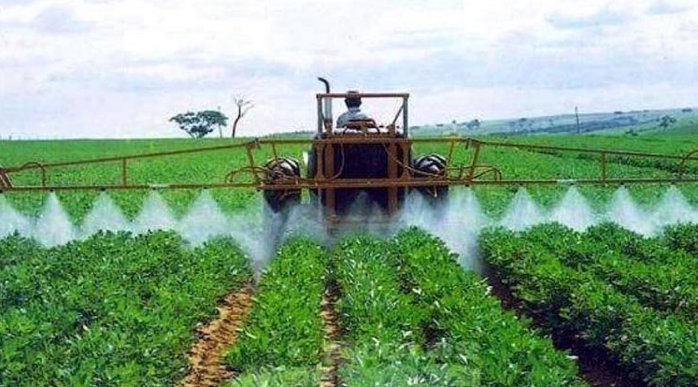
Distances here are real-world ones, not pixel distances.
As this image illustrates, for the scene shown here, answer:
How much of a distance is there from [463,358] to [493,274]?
6.66 metres

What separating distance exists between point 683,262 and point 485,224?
4496mm

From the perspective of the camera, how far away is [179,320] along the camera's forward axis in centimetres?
926

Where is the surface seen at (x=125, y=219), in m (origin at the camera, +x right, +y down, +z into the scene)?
(-3.33, 0.38, 17.61)

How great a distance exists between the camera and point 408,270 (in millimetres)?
11872

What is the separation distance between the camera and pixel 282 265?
476 inches

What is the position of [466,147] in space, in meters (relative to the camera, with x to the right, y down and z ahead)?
(1.44, -0.56, 14.40)

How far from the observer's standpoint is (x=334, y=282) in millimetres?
13352

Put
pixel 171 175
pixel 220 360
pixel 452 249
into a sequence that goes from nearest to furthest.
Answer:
pixel 220 360 < pixel 452 249 < pixel 171 175

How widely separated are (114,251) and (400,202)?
13.9 ft

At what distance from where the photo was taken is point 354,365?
277 inches

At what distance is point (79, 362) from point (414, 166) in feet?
30.1

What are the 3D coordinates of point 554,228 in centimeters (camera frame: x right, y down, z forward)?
(255, 43, 1461)

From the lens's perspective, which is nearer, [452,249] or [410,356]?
[410,356]

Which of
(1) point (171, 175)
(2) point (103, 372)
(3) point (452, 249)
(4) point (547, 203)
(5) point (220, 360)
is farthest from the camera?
(1) point (171, 175)

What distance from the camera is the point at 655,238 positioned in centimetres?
1409

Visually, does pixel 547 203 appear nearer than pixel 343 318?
No

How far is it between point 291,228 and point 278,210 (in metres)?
0.39

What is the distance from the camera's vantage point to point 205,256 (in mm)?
13015

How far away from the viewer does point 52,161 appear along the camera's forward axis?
52308 mm

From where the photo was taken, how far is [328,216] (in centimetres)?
1509

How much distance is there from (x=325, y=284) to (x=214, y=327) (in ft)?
6.55

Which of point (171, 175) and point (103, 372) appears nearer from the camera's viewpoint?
point (103, 372)
